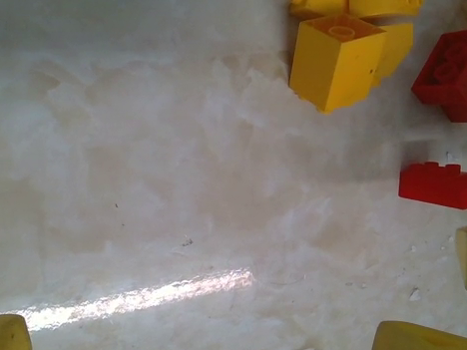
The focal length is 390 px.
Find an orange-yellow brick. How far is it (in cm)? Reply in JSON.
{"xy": [339, 47], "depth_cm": 18.8}
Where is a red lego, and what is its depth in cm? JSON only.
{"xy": [428, 181], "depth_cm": 27.0}
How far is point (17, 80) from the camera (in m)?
0.171
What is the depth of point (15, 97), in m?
0.172
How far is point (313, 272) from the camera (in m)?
0.268
